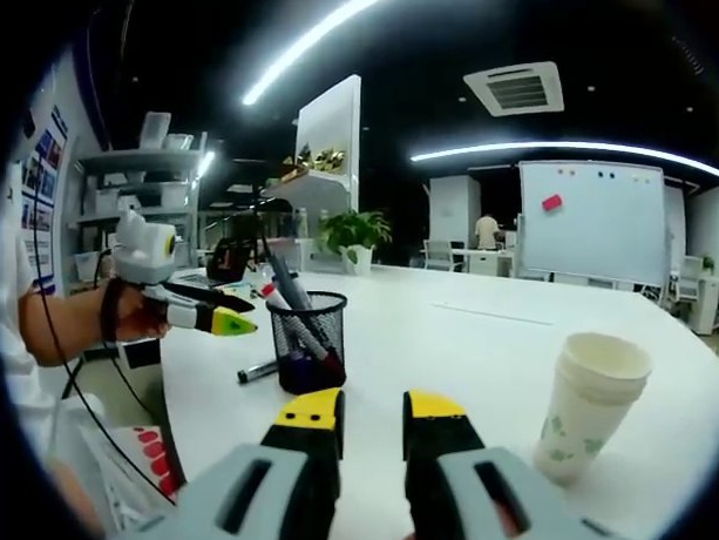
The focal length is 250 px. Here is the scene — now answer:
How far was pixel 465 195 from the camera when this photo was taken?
548.9 centimetres

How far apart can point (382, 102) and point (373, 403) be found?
11.467 feet

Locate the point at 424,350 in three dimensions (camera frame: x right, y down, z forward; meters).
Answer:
(0.096, 0.121, 0.348)

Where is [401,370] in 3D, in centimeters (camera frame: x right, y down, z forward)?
(5.3, 12.8, 29.2)

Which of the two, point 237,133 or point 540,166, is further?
point 237,133

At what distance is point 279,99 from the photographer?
2.58m

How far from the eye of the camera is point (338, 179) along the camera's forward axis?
138.2 cm

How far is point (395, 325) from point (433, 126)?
382.7cm

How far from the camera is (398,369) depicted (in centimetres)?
29.5

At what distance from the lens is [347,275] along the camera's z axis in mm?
1156

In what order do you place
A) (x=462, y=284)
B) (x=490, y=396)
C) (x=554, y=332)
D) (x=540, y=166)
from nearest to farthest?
(x=490, y=396) < (x=554, y=332) < (x=462, y=284) < (x=540, y=166)

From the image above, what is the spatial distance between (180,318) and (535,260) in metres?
1.40

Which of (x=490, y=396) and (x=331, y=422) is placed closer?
(x=331, y=422)

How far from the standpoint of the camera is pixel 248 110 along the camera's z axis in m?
2.73

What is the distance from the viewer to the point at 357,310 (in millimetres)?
572

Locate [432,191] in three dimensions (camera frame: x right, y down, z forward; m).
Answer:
(1.907, -2.077, 6.113)

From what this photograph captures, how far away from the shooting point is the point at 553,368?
23.6cm

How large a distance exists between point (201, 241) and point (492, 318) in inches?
277.15

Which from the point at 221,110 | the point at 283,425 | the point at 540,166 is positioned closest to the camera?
the point at 283,425

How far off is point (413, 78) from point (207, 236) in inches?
240.26

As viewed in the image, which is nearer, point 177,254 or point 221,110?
point 177,254

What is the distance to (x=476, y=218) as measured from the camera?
5744mm

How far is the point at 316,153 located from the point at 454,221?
491.3cm
